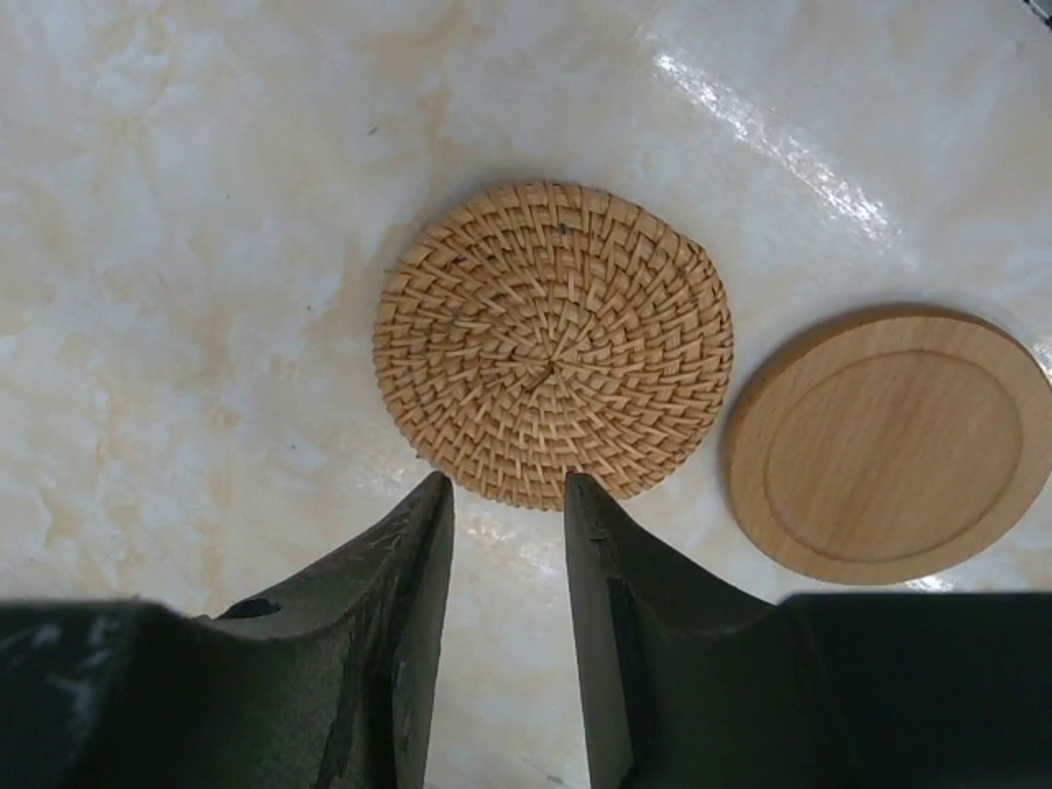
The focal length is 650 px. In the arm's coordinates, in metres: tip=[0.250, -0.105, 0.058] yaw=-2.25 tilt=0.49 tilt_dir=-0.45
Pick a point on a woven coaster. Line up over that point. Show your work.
Woven coaster: at (553, 341)
Going straight down, the gripper lands at: (528, 415)
Error right in the image ≈ 0.006 m
Error up in the image ≈ 0.023 m
Image right, in the arm's axes = (cos(yaw), sin(yaw)) = (cos(-2.25), sin(-2.25)) = (-0.628, -0.778)
Image up, in the arm's axes = (-sin(yaw), cos(yaw)) = (0.778, -0.628)
Move = error right * image right + error up * image up = 0.006 * (-0.628, -0.778) + 0.023 * (0.778, -0.628) = (0.014, -0.019) m
Target = tip + move = (0.250, -0.105) + (0.014, -0.019) = (0.264, -0.124) m
Length of the move = sqrt(0.014^2 + (-0.019)^2) = 0.024 m
Already lined up (within 0.02 m)? 0.024 >= 0.02, so no
